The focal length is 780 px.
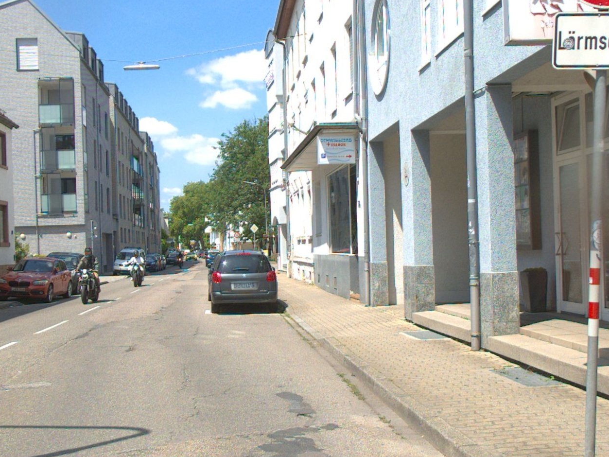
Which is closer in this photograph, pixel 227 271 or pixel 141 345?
pixel 141 345

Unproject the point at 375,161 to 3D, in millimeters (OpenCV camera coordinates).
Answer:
(1624, -1464, 18247)

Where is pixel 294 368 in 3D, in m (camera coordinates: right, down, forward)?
(-0.13, 1.79, 10.54)

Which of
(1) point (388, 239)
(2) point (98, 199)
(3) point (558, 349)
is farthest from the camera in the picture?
(2) point (98, 199)

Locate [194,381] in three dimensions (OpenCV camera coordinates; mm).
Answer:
(-1310, 1731, 9242)

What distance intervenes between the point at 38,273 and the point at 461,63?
63.5 feet

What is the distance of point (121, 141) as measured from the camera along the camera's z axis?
73625mm

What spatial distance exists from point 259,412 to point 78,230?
46.0 m

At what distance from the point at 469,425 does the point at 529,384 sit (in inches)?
84.9

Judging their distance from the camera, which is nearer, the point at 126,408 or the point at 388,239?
the point at 126,408

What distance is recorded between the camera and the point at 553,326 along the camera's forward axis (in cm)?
1032

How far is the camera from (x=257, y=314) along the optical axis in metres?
19.1

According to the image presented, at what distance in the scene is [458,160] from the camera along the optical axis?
18.9m

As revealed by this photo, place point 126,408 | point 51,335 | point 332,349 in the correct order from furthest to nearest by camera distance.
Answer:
1. point 51,335
2. point 332,349
3. point 126,408

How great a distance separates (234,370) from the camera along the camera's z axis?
1040cm

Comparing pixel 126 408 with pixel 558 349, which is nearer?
pixel 126 408

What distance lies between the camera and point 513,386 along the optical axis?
8.14m

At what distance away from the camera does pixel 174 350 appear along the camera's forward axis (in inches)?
483

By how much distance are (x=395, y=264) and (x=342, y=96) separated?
5.03 meters

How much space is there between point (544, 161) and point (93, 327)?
31.7ft

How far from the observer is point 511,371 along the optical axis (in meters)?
9.14

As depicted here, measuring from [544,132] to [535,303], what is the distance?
2623 mm

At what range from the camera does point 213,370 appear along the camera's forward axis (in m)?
10.4
